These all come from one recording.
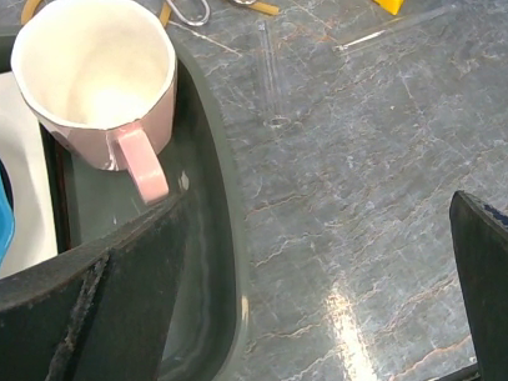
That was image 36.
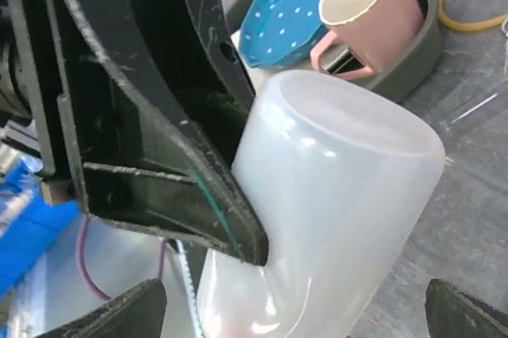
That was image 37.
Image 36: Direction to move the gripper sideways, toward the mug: left.
